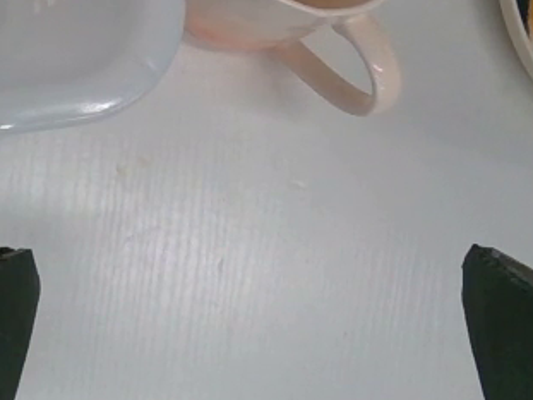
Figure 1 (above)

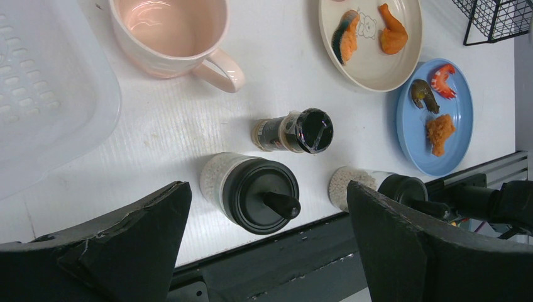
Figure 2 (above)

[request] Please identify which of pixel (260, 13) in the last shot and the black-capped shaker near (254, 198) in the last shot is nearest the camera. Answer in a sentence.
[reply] The black-capped shaker near (254, 198) in the last shot is closer.
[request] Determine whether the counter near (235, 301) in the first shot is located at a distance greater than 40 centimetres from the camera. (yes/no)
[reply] no
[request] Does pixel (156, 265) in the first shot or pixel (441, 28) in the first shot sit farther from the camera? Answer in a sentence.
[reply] Pixel (441, 28) in the first shot is more distant.
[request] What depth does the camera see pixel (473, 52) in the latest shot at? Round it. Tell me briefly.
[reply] Looks like 54 centimetres.
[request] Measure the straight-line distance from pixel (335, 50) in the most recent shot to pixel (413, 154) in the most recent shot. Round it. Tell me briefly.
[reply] Roughly 23 centimetres in a straight line.
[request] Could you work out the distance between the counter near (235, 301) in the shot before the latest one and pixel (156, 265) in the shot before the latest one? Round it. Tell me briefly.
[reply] ~4 centimetres
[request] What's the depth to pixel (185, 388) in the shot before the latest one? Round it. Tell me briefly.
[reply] Roughly 33 centimetres.
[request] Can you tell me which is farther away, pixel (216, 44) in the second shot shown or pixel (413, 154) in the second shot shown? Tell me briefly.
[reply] Pixel (413, 154) in the second shot shown, I'd say.
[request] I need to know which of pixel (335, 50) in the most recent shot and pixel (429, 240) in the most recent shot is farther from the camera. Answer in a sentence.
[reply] Pixel (335, 50) in the most recent shot sits farther back.
